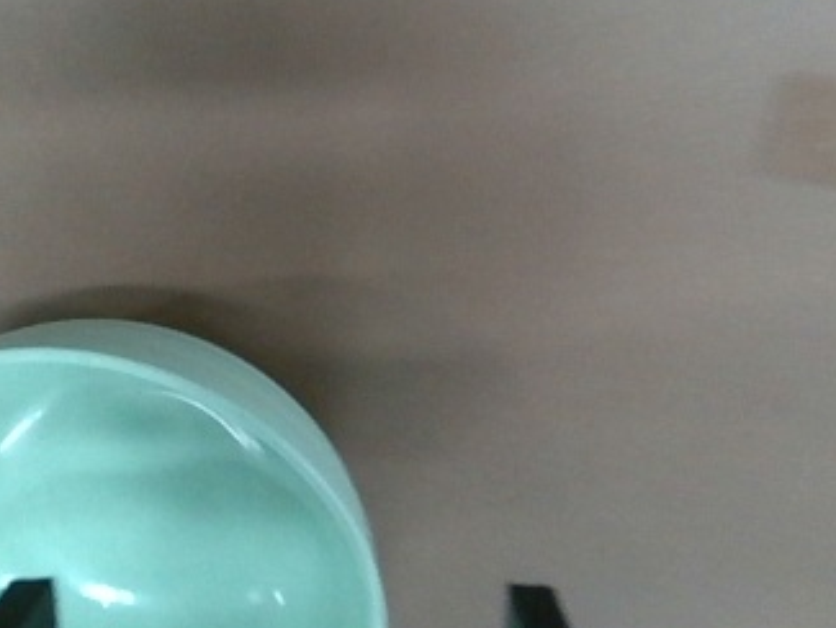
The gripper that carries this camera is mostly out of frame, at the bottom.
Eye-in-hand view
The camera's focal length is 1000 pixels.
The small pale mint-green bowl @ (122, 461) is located 99 mm from the end effector's fingertips.
